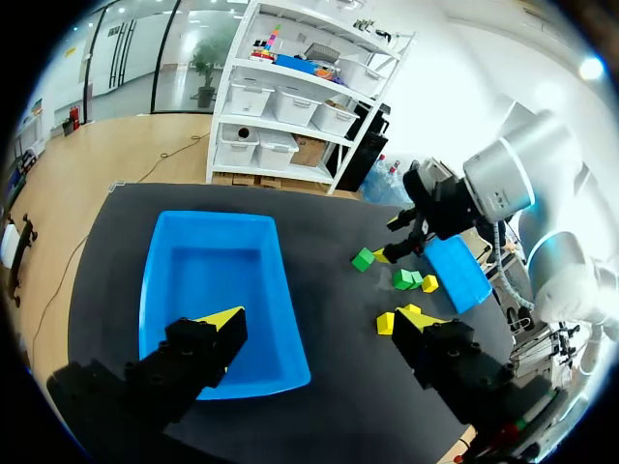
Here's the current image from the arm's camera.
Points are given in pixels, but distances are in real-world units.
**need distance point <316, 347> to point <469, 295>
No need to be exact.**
41 centimeters

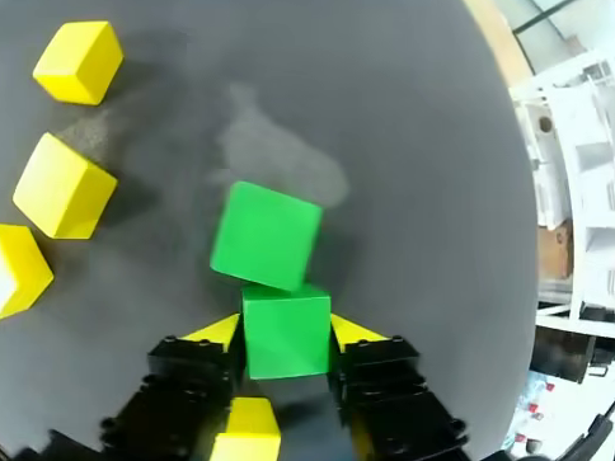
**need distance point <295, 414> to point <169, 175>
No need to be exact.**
12 centimeters

